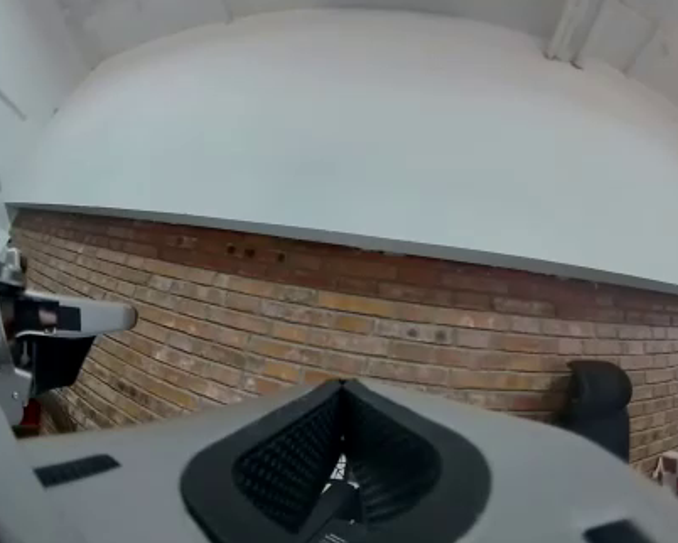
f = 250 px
Is the spot at (333, 53) nearer to the camera than the spot at (506, 144), or the other way round? the spot at (506, 144)
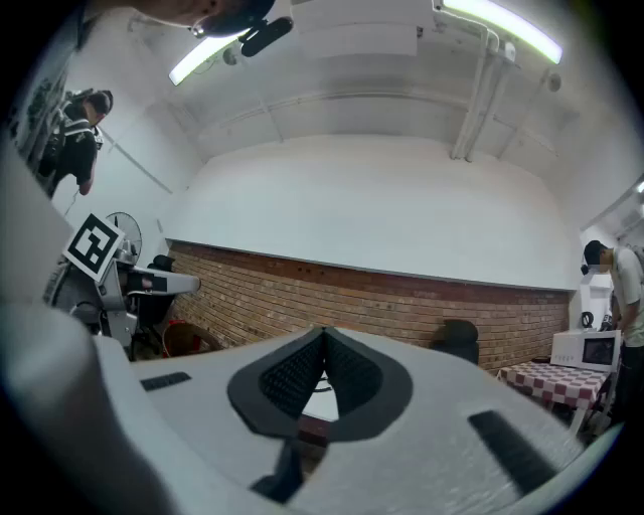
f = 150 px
Is the spot at (336, 247) nearer to the camera than the spot at (231, 355), or the other way round? the spot at (231, 355)
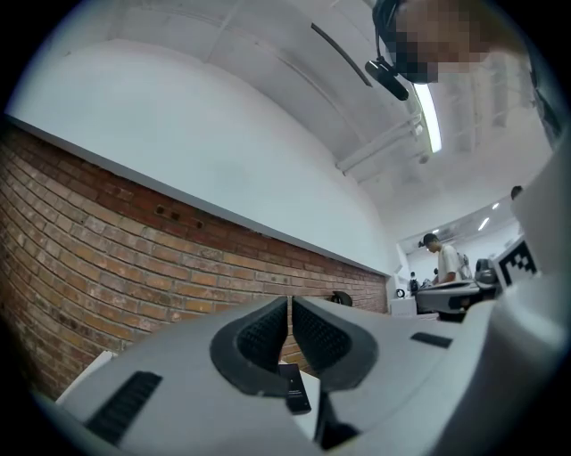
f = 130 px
Is the spot at (294, 212) nearer to the camera than the spot at (312, 138), or the other way round? the spot at (294, 212)
